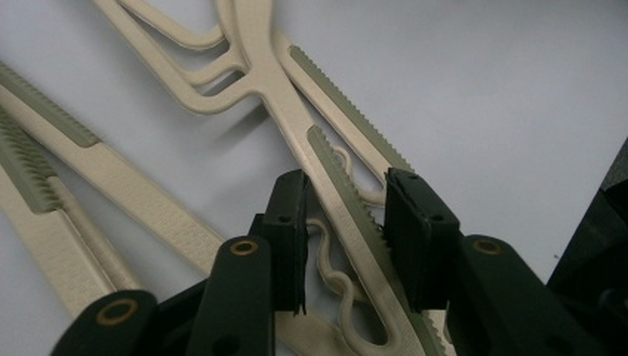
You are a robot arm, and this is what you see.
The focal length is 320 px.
**Judging from the image, how far is the point at (434, 266) from the point at (57, 97), in mm?**
approx. 136 millimetres

**Report the depth value at the point at (470, 260). Answer in mm.**
approx. 62 millimetres

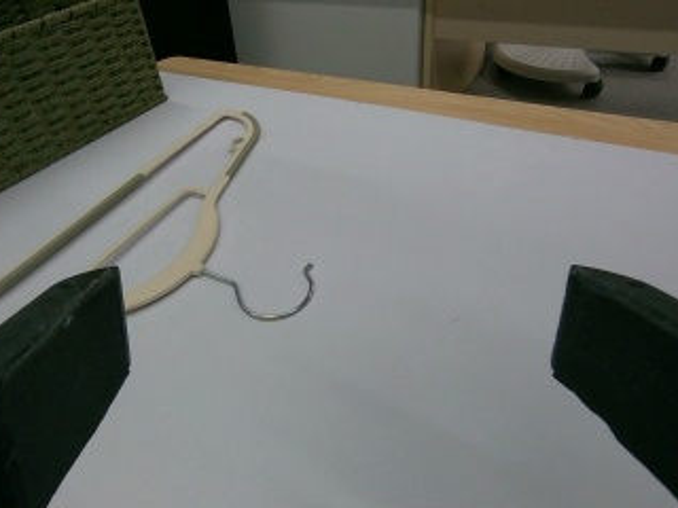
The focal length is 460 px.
**Judging from the image, how far is the point at (509, 83) from the point at (130, 64), in mm?**
approx. 1693 millimetres

**Report the depth value at the point at (435, 56). Answer in mm.**
approx. 1481 millimetres

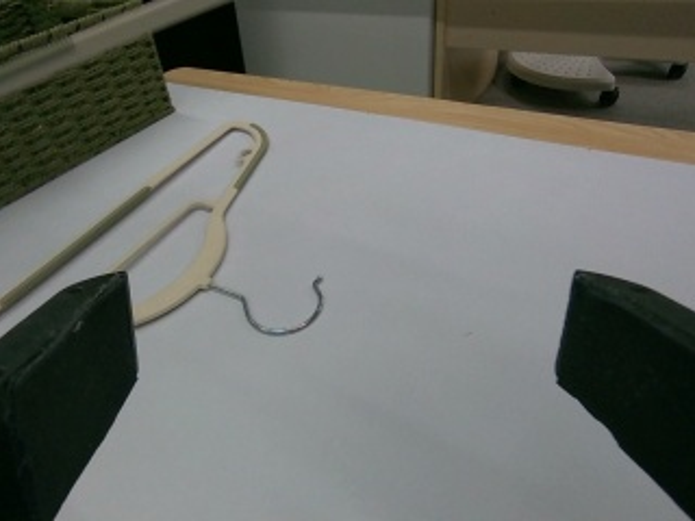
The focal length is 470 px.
**Judging from the image, how far is the point at (400, 83) from the point at (676, 33), in mm?**
approx. 707 millimetres

**Report the depth value at the point at (489, 226). Answer in mm.**
approx. 325 millimetres

